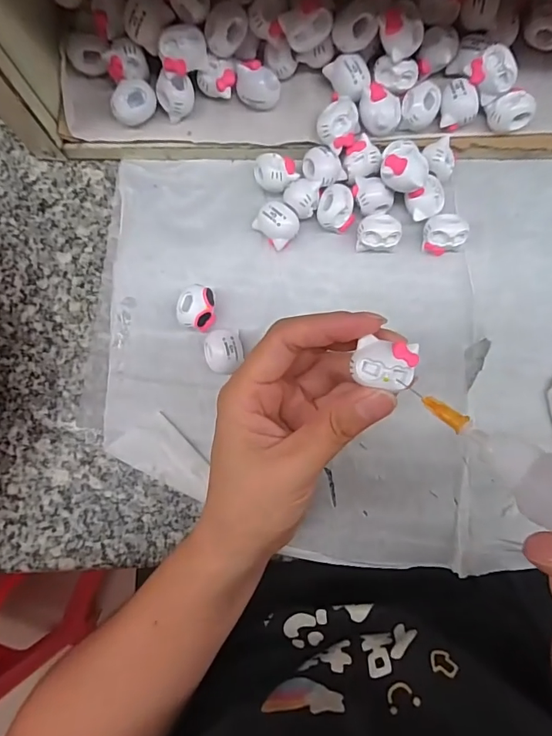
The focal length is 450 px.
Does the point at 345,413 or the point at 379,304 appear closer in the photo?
the point at 345,413

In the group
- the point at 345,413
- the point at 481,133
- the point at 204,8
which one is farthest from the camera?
the point at 481,133

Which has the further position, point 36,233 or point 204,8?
point 36,233

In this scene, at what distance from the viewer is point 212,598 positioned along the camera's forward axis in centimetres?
21.3

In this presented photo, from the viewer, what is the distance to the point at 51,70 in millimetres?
247

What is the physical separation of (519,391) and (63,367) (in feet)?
0.89

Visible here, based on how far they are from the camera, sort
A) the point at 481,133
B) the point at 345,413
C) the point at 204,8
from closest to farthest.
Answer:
1. the point at 345,413
2. the point at 204,8
3. the point at 481,133

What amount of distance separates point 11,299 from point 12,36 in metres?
0.14

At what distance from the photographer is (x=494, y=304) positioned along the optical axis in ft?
0.88

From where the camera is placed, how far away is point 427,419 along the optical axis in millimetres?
261

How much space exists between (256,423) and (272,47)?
21.2 centimetres

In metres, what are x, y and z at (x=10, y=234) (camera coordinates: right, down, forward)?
(-0.163, -0.082, 0.277)

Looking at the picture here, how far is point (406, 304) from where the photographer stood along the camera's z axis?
10.69 inches

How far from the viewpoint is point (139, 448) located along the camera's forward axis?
0.849ft

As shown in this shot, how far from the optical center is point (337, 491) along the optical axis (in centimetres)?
26.1

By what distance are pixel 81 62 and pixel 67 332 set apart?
154mm

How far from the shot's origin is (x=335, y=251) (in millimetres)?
275

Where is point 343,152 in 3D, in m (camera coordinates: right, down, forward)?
(0.040, -0.126, 0.263)

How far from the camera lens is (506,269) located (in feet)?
0.90

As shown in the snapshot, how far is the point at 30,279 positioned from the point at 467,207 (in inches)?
10.65

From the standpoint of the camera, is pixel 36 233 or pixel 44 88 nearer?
pixel 44 88

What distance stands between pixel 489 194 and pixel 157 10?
0.21 m

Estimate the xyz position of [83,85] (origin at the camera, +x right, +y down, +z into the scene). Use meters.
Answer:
(-0.114, -0.167, 0.267)
